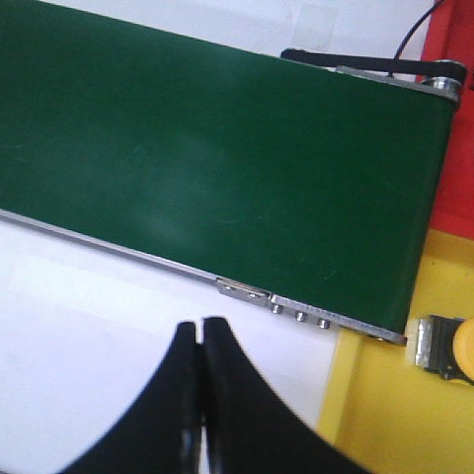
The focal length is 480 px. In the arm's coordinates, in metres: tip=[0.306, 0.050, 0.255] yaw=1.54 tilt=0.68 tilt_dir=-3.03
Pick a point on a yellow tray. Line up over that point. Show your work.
Yellow tray: at (402, 420)
Where the gripper would land: (240, 370)
Error right in the picture ≈ 0.100 m
Error up in the picture ≈ -0.032 m
Picture right, in the arm's axes = (cos(yaw), sin(yaw)) = (cos(1.54), sin(1.54)) = (0.031, 1.000)
Picture up, in the arm's axes = (-sin(yaw), cos(yaw)) = (-1.000, 0.031)
Move = error right × picture right + error up × picture up = 0.100 × (0.031, 1.000) + (-0.032) × (-1.000, 0.031) = (0.035, 0.099) m
New position = tip + move = (0.306, 0.050) + (0.035, 0.099) = (0.341, 0.149) m
Distance to move = √(0.035² + 0.099²) = 0.105 m
Lined up to begin with (within 0.02 m)? 0.105 ≥ 0.02, so no
